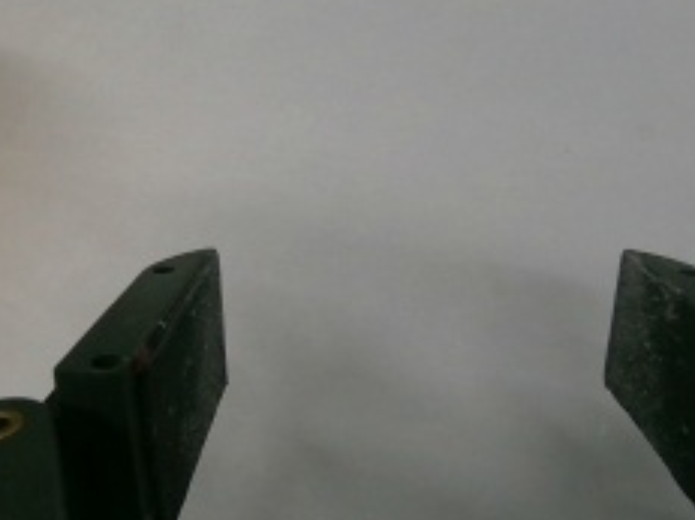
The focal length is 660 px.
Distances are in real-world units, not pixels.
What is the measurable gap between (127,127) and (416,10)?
82 mm

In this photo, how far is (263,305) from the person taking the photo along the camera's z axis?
13.3 centimetres

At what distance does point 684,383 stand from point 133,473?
0.07 meters

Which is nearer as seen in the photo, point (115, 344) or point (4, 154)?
point (115, 344)

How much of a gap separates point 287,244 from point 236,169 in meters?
0.03

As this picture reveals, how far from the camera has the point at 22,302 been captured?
138 millimetres

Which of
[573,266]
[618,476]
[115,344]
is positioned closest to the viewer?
[115,344]

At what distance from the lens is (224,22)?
0.18 m

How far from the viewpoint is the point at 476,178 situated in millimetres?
146

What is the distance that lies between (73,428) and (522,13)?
0.15 m

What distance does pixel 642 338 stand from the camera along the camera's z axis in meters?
0.09

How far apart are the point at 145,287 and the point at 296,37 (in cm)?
10.7

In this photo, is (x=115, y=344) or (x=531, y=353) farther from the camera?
(x=531, y=353)

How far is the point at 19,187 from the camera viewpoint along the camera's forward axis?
15.5cm

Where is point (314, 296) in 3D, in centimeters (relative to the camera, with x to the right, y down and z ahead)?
(-0.7, 0.7, 13.3)

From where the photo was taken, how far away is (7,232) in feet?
0.49

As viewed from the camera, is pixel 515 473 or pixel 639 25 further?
pixel 639 25

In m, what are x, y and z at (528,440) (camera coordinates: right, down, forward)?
(0.032, 0.032, 0.114)

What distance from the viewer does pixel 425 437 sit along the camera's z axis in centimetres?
11.6

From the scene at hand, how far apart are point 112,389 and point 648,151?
12.6 cm

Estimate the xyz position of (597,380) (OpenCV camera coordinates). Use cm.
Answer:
(4.5, 2.2, 11.6)

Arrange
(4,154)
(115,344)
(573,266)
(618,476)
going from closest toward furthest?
(115,344) < (618,476) < (573,266) < (4,154)

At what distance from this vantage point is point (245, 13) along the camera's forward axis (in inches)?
7.16
